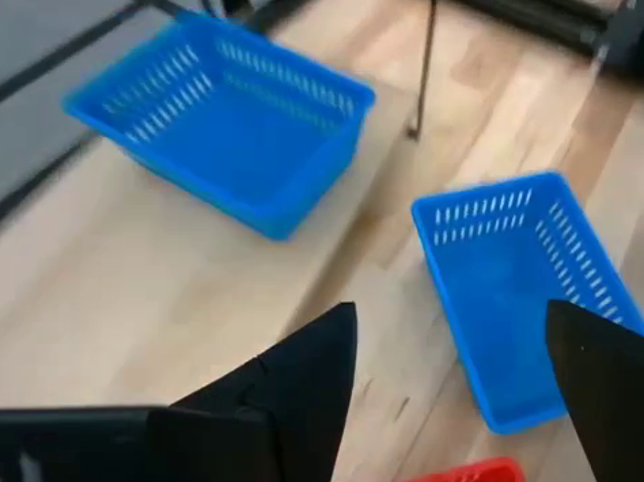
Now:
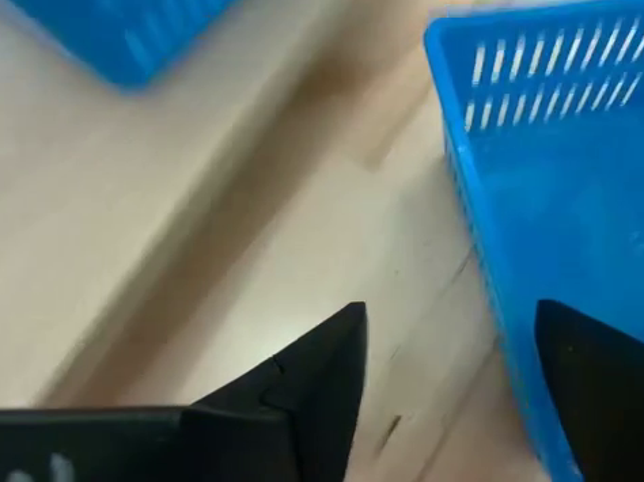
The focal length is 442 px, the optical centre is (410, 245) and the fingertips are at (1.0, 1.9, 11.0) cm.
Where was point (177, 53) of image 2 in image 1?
[300, 220]
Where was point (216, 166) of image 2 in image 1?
[314, 280]
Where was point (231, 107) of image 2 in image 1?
[323, 246]
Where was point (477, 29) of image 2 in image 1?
[435, 202]
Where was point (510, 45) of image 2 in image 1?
[452, 208]
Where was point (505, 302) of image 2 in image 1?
[458, 334]
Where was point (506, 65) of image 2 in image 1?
[451, 215]
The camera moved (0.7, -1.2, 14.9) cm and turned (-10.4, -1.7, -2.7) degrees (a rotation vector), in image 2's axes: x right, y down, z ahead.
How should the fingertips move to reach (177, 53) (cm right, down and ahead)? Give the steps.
Same point in image 1: (300, 220)
Lens distortion: small
With the camera's turn undone = (300, 220) rotated by (10.4, 1.7, 2.7) degrees = (314, 133)
Disparity in x = 314 - 177 = 137 px
Pixels from centre = 314 - 410 = -96 px
Depth = (focal length · move right - pixels from centre · move ahead) / disparity = (442 · 0.7 - (-96) · 14.9) / 137 = (309.4 - (-1430.4)) / 137 = 1739.8 / 137 = 12.7 cm
Right of the camera = (x - centre x) · depth / focal length = (177 - 410) · 12.7 / 442 = -6.7 cm
Down from the camera = (y - centre y) · depth / focal length = (53 - 245) · 12.7 / 442 = -5.5 cm
Offset = (right, down, depth) - fingertips = (-6.7, -5.5, 12.7) - (1.0, 1.9, 11.0) = (-7.7, -7.4, 1.7) cm
If I closed now, would that point be between the fingertips? no
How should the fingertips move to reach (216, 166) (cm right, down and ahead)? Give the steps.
Same point in image 1: (314, 280)
Lens distortion: small
With the camera's turn undone = (314, 280) rotated by (10.4, 1.7, 2.7) degrees = (328, 195)
Disparity in x = 328 - 216 = 112 px
Pixels from centre = 328 - 410 = -82 px
Depth = (focal length · move right - pixels from centre · move ahead) / disparity = (442 · 0.7 - (-82) · 14.9) / 112 = (309.4 - (-1221.8)) / 112 = 1531.2 / 112 = 13.7 cm
Right of the camera = (x - centre x) · depth / focal length = (216 - 410) · 13.7 / 442 = -6.0 cm
Down from the camera = (y - centre y) · depth / focal length = (166 - 245) · 13.7 / 442 = -2.4 cm
Offset = (right, down, depth) - fingertips = (-6.0, -2.4, 13.7) - (1.0, 1.9, 11.0) = (-7.0, -4.3, 2.7) cm
If I closed now, would that point be between the fingertips? no
